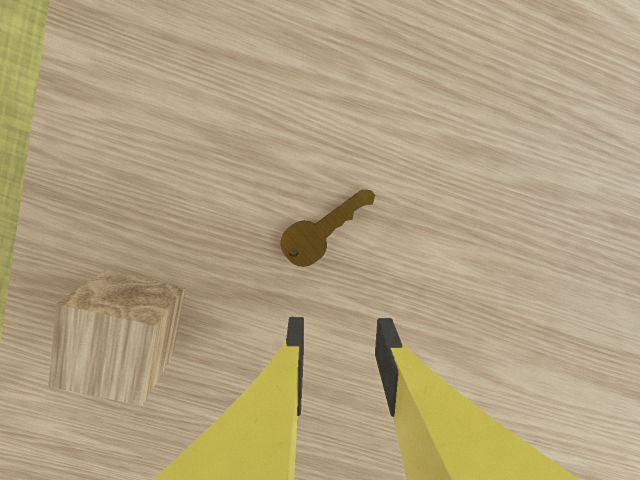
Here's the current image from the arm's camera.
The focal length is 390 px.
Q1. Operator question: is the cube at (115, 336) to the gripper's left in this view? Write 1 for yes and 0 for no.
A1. 1

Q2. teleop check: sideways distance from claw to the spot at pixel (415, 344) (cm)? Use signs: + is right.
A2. 3.8

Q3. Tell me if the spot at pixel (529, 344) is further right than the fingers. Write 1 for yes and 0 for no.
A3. 1

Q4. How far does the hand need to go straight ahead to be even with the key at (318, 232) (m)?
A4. 0.038

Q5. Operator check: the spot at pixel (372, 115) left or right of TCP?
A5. right

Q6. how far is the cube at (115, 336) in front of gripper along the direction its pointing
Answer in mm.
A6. 7

